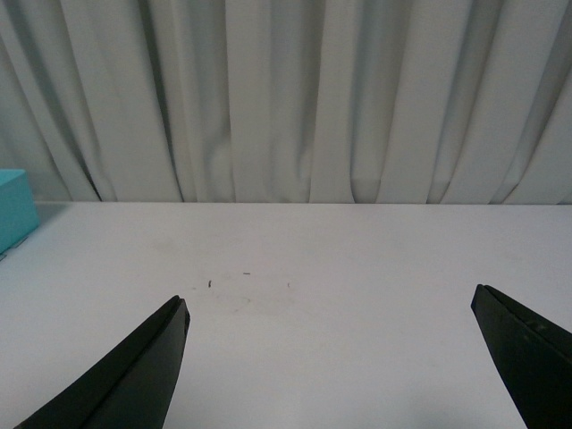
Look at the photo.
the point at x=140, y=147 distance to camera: 604 mm
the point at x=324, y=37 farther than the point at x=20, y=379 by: 137 mm
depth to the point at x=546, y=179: 615 mm
